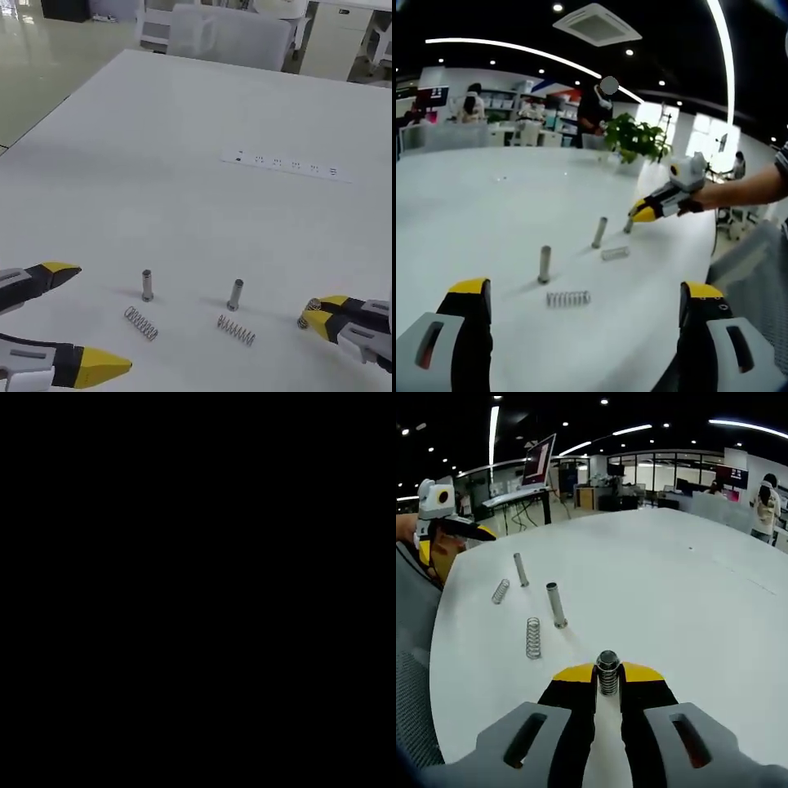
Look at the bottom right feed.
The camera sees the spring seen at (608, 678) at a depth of 0.114 m.
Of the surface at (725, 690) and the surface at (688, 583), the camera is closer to the surface at (725, 690).
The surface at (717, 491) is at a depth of 1.718 m.
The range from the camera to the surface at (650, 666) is 0.152 m.
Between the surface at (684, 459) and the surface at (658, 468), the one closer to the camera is the surface at (684, 459).
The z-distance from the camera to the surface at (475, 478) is 3.588 m.
